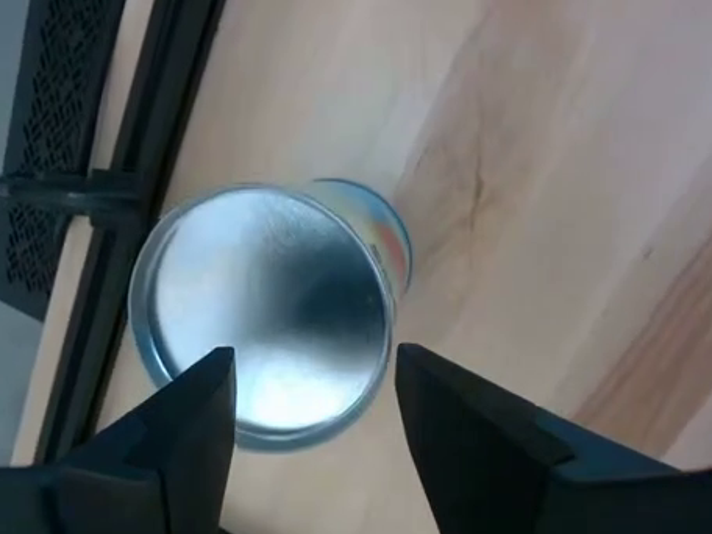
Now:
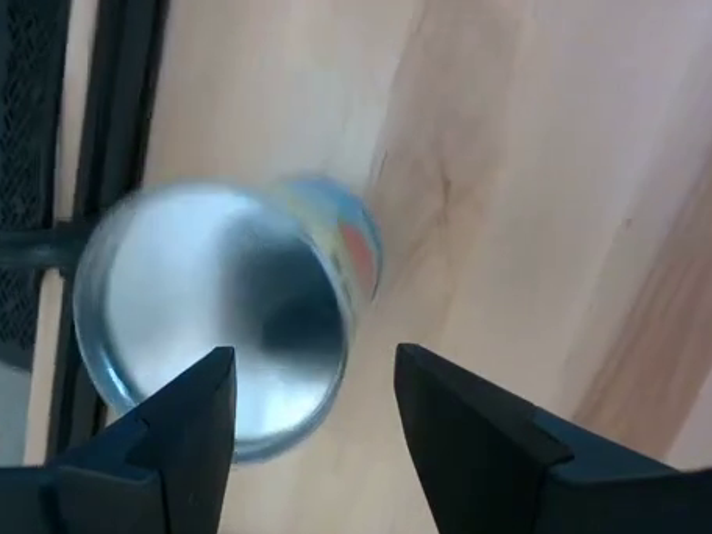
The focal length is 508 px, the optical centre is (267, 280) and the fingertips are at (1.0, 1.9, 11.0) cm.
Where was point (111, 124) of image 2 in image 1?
[160, 88]
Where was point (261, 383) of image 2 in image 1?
[296, 371]
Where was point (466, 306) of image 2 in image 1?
[480, 306]
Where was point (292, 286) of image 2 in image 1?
[338, 282]
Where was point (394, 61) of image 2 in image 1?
[448, 60]
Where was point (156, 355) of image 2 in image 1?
[197, 335]
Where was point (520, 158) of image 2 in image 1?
[554, 173]
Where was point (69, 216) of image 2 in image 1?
[106, 168]
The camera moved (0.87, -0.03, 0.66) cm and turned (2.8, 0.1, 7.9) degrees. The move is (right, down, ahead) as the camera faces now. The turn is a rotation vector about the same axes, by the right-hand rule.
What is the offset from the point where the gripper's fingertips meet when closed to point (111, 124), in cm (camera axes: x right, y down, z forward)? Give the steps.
In image 1: (160, 88)
Lens distortion: small
Corrected for the turn = (160, 88) rotated by (-2.8, -0.1, -7.9) degrees = (138, 132)
Parallax in x = 138 - 111 = 27 px
Pixels from centre = 138 - 267 = -129 px
Depth = (focal length * move right - pixels from centre * move ahead) / parallax = (508 * 0.87 - (-129) * 0.66) / 27 = (441.96 - (-85.14)) / 27 = 527.1 / 27 = 19.5 cm
Right of the camera = (x - centre x) * depth / focal length = (111 - 267) * 19.5 / 508 = -6.0 cm
Down from the camera = (y - centre y) * depth / focal length = (124 - 280) * 19.5 / 508 = -6.0 cm
Offset = (right, down, depth) - fingertips = (-6.0, -6.0, 19.5) - (1.0, 1.9, 11.0) = (-7.0, -7.9, 8.5) cm
Between the fingers? no
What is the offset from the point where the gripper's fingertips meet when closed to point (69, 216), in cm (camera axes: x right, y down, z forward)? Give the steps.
In image 1: (106, 168)
Lens distortion: small
Corrected for the turn = (106, 168) rotated by (-2.8, -0.1, -7.9) degrees = (94, 217)
Parallax in x = 94 - 69 = 25 px
Pixels from centre = 94 - 267 = -173 px
Depth = (focal length * move right - pixels from centre * move ahead) / parallax = (508 * 0.87 - (-173) * 0.66) / 25 = (441.96 - (-114.18)) / 25 = 556.14 / 25 = 22.2 cm
Right of the camera = (x - centre x) * depth / focal length = (69 - 267) * 22.2 / 508 = -8.7 cm
Down from the camera = (y - centre y) * depth / focal length = (216 - 280) * 22.2 / 508 = -2.8 cm
Offset = (right, down, depth) - fingertips = (-8.7, -2.8, 22.2) - (1.0, 1.9, 11.0) = (-9.7, -4.7, 11.2) cm
Between the fingers? no
